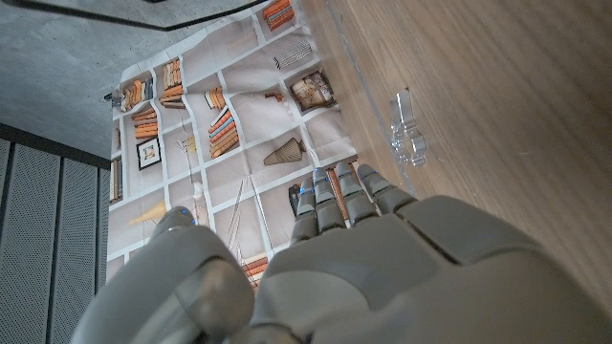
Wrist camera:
Looking through the camera, the table located at (x=497, y=105) is about 5 inches away.
Of the point at (x=156, y=182) and the point at (x=66, y=282), the one with the larger depth is the point at (x=66, y=282).
Of the point at (x=82, y=241) and the point at (x=288, y=124), the lower depth value goes to the point at (x=288, y=124).
